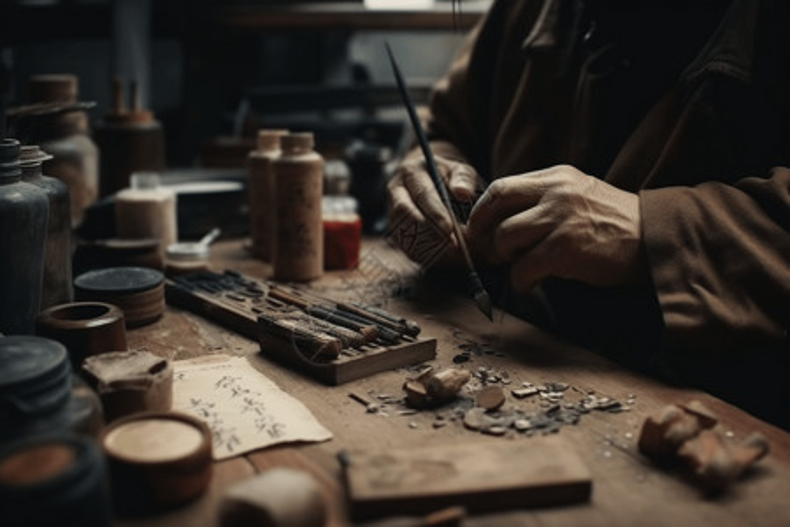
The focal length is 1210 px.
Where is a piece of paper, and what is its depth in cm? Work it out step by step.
Pixel: (241, 404)
Edges: (174, 375), (330, 438)
Size in pixels = sqrt((330 - 174)^2 + (438 - 375)^2) = 168 px
Physical size ≈ 10.7 cm
Depth = focal length * physical size / size in pixels = 1210 * 10.7 / 168 = 77.1 cm
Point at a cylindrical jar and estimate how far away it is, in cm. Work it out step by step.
Pixel: (55, 229)
Edges: (37, 146), (64, 303)
Size in pixels = sqrt((64 - 37)^2 + (303 - 146)^2) = 159 px
Physical size ≈ 11.3 cm
Depth = focal length * physical size / size in pixels = 1210 * 11.3 / 159 = 86.0 cm
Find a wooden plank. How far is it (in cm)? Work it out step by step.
Pixel: (464, 476)
Edges: (346, 482), (588, 471)
Size in pixels = sqrt((588 - 346)^2 + (482 - 471)^2) = 242 px
Physical size ≈ 13.4 cm
Depth = focal length * physical size / size in pixels = 1210 * 13.4 / 242 = 67.0 cm
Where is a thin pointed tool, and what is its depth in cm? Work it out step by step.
Pixel: (441, 188)
Edges: (385, 44), (490, 318)
Size in pixels = sqrt((490 - 385)^2 + (318 - 44)^2) = 293 px
Physical size ≈ 21.0 cm
Depth = focal length * physical size / size in pixels = 1210 * 21.0 / 293 = 86.7 cm
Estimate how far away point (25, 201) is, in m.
0.781
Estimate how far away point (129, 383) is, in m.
0.721
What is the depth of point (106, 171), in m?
1.206
